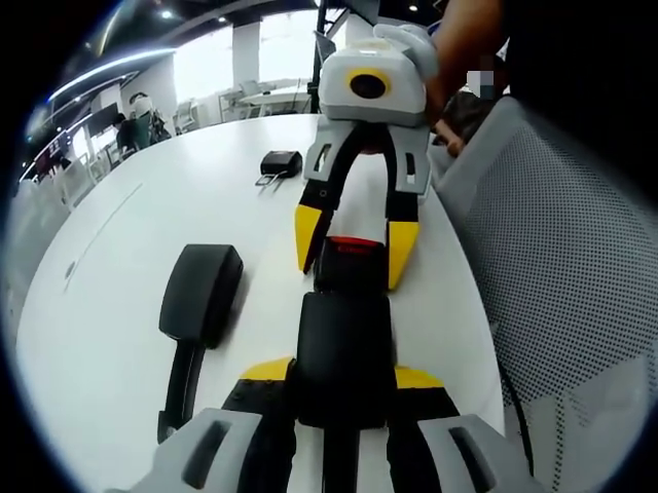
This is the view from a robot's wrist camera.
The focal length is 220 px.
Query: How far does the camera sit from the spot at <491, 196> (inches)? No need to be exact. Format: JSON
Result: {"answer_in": 8}
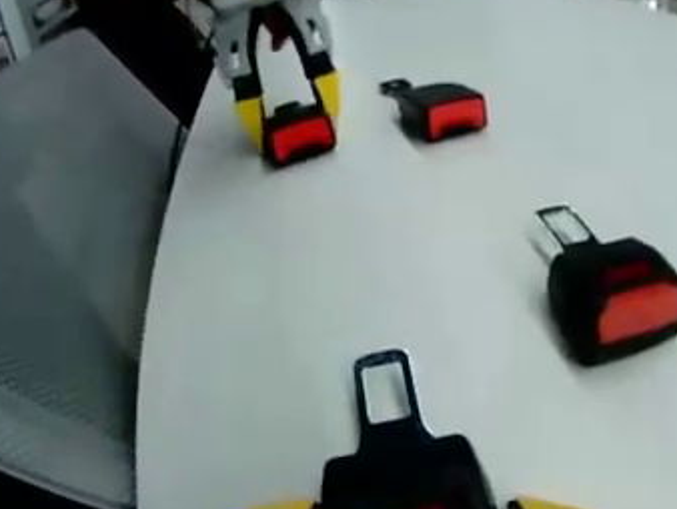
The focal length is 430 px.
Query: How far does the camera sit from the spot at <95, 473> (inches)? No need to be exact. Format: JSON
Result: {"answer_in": 6}
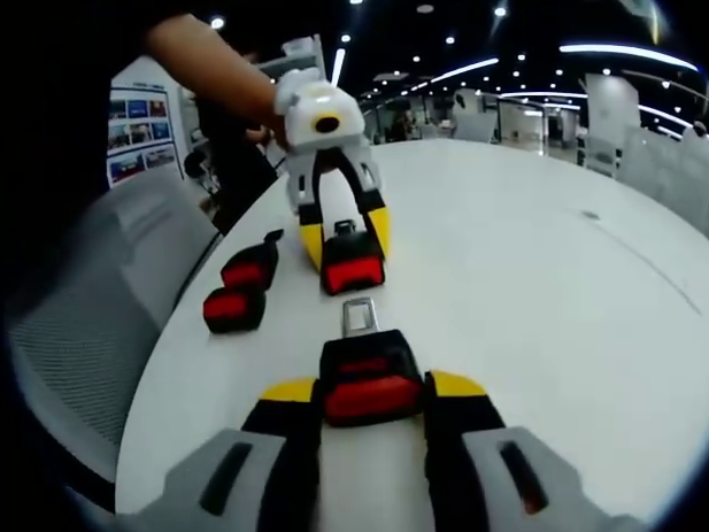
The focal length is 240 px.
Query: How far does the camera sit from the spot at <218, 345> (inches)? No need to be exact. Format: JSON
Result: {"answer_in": 7}
